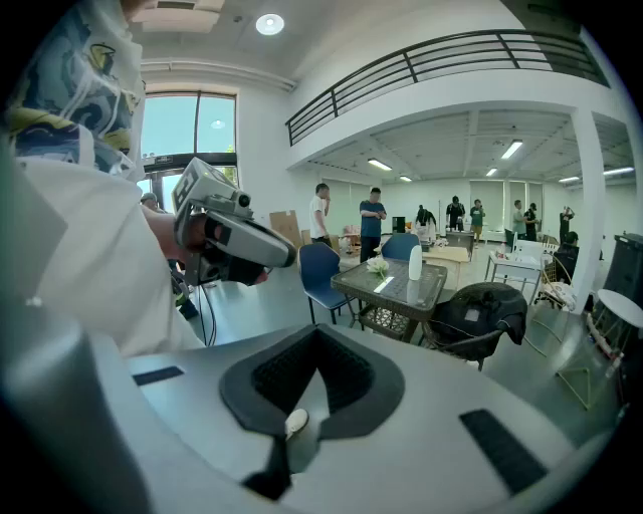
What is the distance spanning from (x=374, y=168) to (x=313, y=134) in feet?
9.82

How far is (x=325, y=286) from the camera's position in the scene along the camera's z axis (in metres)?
1.44

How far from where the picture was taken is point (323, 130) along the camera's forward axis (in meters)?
2.48

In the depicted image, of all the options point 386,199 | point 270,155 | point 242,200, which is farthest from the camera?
point 386,199

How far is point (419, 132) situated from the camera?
2198mm

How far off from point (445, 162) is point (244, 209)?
5.88m

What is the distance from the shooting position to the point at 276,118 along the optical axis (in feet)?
10.37

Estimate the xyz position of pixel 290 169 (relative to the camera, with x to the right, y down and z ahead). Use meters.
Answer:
(-0.812, -2.263, 3.710)

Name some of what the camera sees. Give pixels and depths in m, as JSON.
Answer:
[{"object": "vase", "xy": [415, 263], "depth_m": 0.810}, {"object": "flowers", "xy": [376, 265], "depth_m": 1.017}]

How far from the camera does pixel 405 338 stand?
71.8 centimetres

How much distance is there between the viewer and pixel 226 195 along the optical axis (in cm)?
18.2

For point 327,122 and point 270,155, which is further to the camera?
point 270,155

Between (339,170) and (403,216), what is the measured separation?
135.39 inches

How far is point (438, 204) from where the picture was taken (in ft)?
16.42

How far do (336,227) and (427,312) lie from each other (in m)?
4.83

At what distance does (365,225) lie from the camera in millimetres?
3038

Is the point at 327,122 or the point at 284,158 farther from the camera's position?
the point at 284,158

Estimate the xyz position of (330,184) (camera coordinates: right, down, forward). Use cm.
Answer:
(29.4, -233.2, 481.8)
